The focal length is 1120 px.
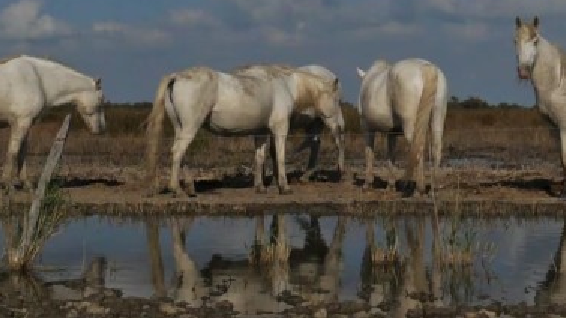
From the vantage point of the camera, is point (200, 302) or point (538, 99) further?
point (538, 99)

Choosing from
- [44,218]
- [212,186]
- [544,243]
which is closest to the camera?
[44,218]

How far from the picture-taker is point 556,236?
14.2 m

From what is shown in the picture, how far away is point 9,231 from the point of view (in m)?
11.3

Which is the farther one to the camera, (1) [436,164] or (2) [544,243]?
(1) [436,164]

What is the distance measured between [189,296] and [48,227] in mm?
2153

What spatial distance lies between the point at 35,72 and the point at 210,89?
321 cm

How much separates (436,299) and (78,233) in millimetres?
6194

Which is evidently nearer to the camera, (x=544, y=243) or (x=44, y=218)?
(x=44, y=218)

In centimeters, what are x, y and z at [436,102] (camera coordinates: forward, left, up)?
(1681, -228, 84)

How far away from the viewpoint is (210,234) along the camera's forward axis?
46.9ft

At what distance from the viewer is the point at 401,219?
1528 cm

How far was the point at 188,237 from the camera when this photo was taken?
1395 cm

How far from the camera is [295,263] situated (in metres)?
12.0

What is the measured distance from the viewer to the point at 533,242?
13.7 m

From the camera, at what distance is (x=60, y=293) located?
10.0 metres

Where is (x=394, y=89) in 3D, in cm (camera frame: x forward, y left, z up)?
(1696, -167, 105)

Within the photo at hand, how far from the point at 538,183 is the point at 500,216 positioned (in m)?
3.84

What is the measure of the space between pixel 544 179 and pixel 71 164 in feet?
33.0

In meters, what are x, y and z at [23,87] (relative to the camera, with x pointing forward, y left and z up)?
(17.62, 4.10, 1.13)

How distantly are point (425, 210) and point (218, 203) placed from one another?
3.00 m

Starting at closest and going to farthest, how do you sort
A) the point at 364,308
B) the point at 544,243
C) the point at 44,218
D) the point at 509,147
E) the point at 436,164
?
the point at 364,308 < the point at 44,218 < the point at 544,243 < the point at 436,164 < the point at 509,147

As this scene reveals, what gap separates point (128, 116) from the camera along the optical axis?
3606cm
